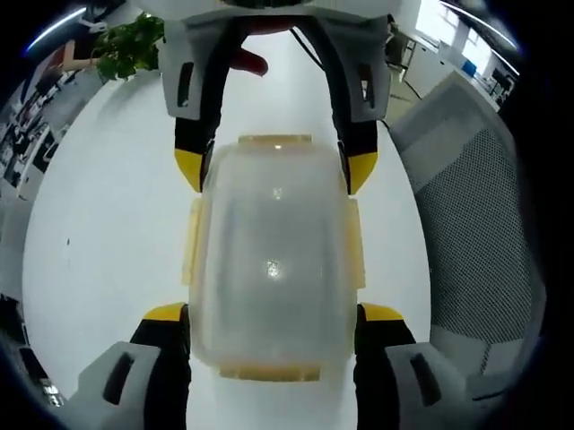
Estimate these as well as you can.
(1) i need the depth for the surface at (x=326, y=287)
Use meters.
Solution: 0.138m.
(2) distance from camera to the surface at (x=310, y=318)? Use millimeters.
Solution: 131mm.
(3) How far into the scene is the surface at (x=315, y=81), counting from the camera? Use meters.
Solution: 0.306m.
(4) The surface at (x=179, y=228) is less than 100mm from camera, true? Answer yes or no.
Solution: No.
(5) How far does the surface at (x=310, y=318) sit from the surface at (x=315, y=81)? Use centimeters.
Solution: 39.2cm.
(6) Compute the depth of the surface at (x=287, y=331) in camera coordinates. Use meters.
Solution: 0.129m.
